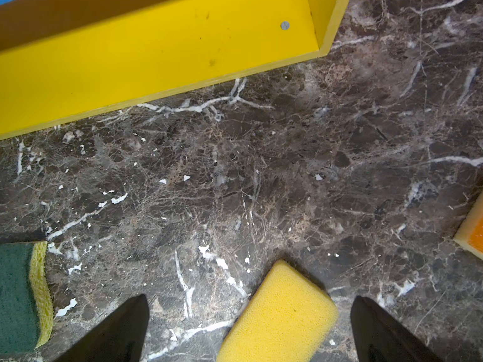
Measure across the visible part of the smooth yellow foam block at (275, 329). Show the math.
Actual span ≈ 7.1 cm
Edge pixels: (245, 310), (312, 354)
Span in pixels = sqrt((312 - 245)^2 + (354 - 310)^2) = 80 px
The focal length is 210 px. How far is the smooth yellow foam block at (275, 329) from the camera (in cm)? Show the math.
Distance = focal length * actual span / span in pixels = 210 * 7.1 / 80 = 18.6 cm
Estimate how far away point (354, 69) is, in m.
0.236
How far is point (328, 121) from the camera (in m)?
0.235
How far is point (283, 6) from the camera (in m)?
0.237
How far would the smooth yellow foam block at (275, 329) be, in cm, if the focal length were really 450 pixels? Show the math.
Distance = focal length * actual span / span in pixels = 450 * 7.1 / 80 = 39.9 cm
